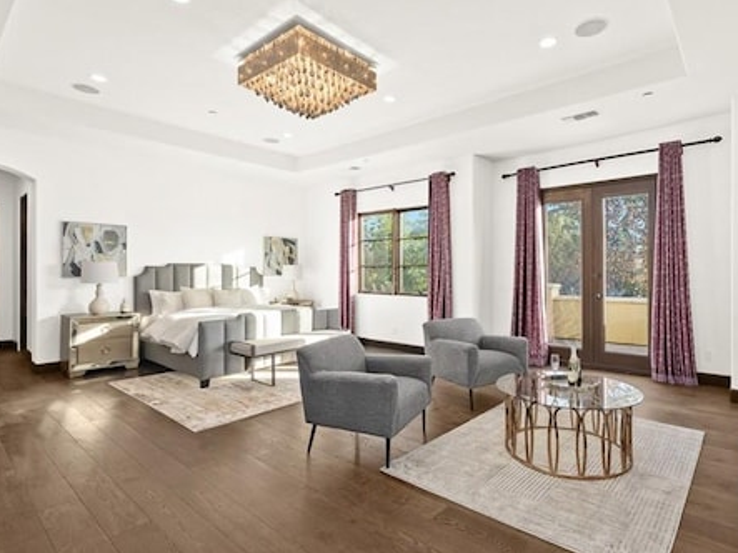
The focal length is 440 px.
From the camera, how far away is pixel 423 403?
10.3 feet

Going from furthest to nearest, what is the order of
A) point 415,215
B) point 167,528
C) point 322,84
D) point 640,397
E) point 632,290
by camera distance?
1. point 415,215
2. point 632,290
3. point 322,84
4. point 640,397
5. point 167,528

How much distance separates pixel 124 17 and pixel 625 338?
580 cm

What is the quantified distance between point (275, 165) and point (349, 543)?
5.87 meters

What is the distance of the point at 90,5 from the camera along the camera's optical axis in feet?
10.5

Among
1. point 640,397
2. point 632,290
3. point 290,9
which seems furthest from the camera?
point 632,290

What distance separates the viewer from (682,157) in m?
4.41

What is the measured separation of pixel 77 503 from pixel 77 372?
3.35 meters

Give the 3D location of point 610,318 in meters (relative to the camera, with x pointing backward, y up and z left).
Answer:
(-5.08, -0.52, -2.97)

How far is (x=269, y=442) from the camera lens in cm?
327

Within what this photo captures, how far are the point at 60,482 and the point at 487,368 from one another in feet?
10.4

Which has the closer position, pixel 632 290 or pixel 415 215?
pixel 632 290

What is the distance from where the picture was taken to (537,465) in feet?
8.81

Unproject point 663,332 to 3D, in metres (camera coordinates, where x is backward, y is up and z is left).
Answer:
(-4.48, -0.61, -3.22)

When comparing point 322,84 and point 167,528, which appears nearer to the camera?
point 167,528

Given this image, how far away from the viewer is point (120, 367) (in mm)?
5830

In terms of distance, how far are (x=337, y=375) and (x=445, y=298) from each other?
11.5 feet

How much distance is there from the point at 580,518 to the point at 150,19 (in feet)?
14.0

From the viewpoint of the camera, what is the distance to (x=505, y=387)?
9.72 feet

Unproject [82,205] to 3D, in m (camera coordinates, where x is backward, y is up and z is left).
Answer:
(-5.87, 0.91, 3.60)

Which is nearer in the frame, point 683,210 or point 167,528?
point 167,528

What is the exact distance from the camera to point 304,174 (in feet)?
23.7

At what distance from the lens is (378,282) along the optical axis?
7367 millimetres
